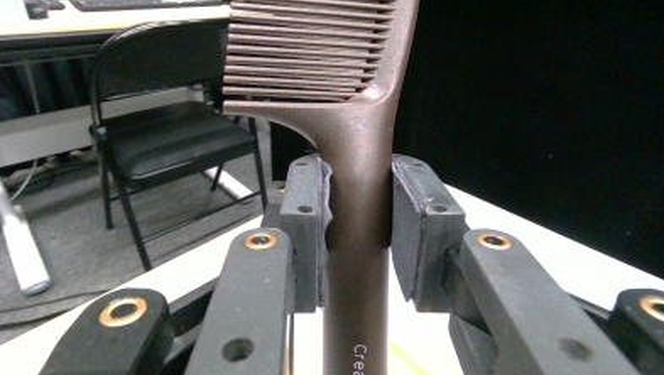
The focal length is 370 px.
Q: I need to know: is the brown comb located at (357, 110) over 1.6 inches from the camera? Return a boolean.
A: true
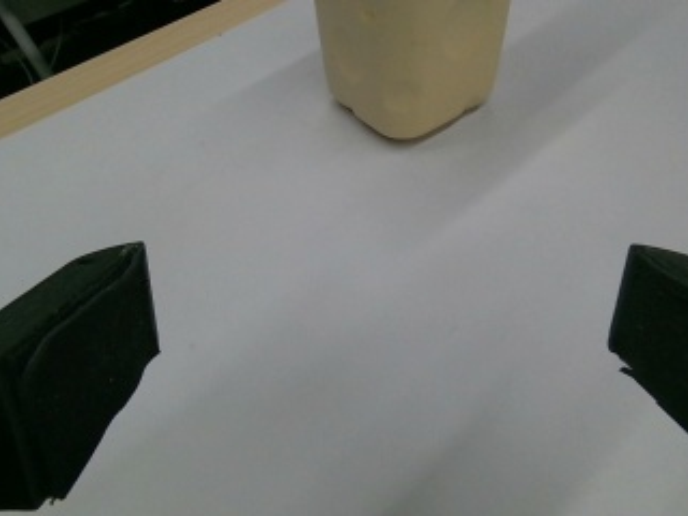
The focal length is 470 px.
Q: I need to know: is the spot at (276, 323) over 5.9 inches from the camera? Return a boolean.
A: true
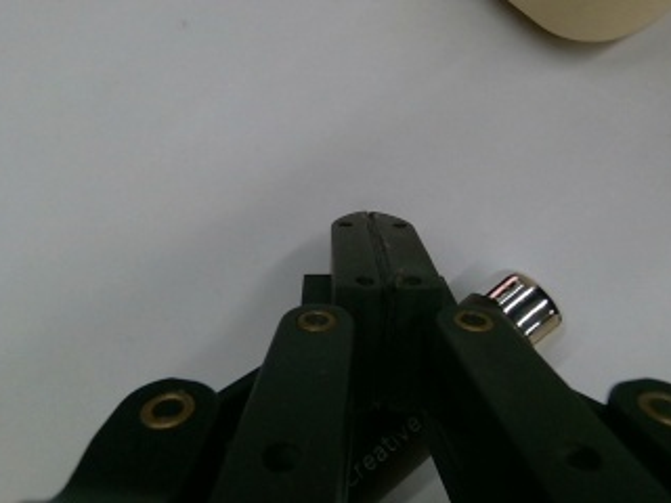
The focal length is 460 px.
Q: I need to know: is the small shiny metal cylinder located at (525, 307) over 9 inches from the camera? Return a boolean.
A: false
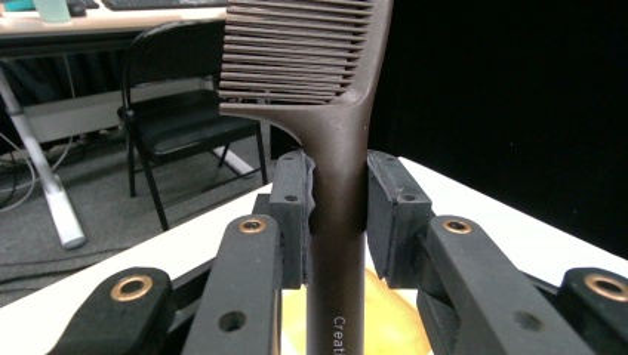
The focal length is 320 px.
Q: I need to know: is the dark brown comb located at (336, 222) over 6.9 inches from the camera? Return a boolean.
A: false
